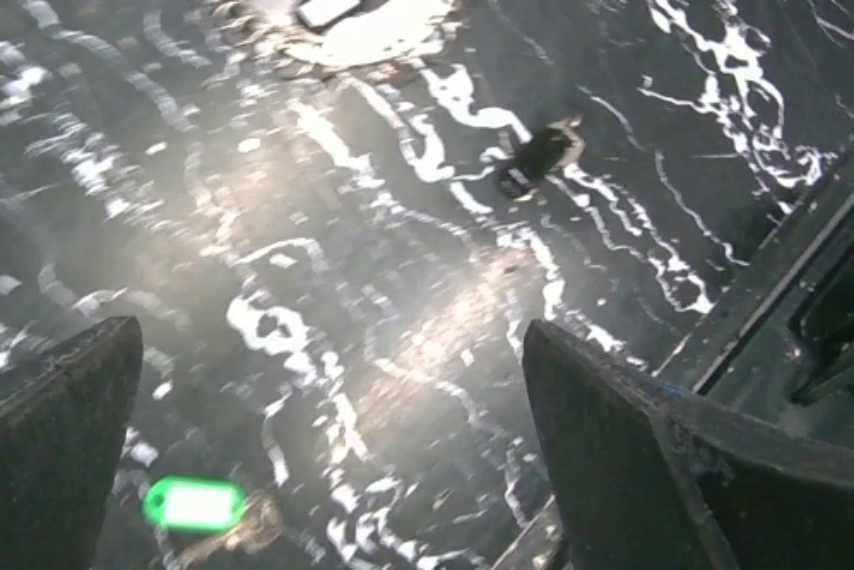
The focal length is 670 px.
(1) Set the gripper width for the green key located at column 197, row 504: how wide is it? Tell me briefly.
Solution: The green key located at column 197, row 504: about 0.028 m.
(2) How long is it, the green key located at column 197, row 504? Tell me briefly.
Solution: Best guess, 0.051 m.
